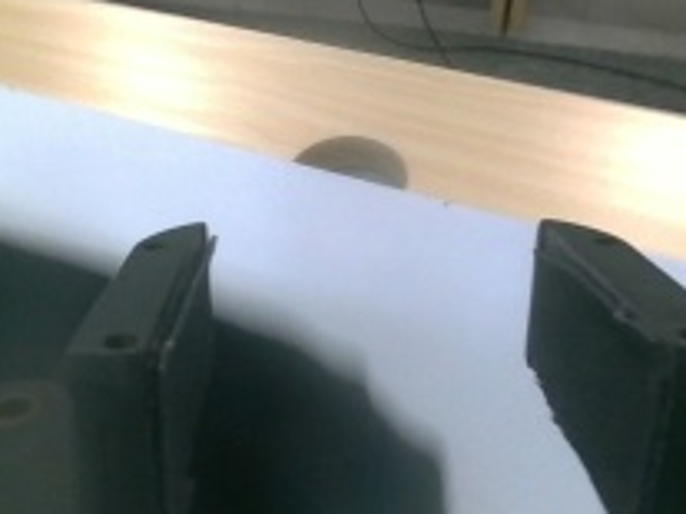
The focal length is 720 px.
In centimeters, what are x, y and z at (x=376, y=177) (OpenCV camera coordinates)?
(1.3, -3.3, 29.9)

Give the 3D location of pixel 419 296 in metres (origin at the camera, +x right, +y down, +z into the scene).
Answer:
(0.024, 0.013, 0.237)

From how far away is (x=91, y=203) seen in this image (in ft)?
0.877

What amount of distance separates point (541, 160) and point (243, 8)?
1387mm

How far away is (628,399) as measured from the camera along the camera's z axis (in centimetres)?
7.8

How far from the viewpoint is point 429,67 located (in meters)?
0.346

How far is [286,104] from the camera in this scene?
1.092ft

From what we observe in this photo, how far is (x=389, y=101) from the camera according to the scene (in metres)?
0.331

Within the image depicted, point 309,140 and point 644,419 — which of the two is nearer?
point 644,419

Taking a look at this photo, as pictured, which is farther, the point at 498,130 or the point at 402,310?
the point at 498,130

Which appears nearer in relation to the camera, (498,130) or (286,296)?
(286,296)

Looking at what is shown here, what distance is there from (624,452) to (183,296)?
51 millimetres

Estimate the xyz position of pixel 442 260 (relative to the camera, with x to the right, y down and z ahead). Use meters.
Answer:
(0.033, 0.001, 0.246)

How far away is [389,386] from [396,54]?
1.289 meters

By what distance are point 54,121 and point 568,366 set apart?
26.5 centimetres

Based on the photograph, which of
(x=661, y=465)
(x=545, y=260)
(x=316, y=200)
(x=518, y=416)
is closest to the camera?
(x=661, y=465)

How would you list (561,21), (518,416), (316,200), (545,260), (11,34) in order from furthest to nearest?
1. (561,21)
2. (11,34)
3. (316,200)
4. (518,416)
5. (545,260)

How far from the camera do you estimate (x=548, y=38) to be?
145.2 cm

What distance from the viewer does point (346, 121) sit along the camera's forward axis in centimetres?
32.3

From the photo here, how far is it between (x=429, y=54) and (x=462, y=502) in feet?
4.329

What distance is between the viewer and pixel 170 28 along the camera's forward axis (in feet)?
1.234

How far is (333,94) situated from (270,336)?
0.149 metres

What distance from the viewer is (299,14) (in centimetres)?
153.3
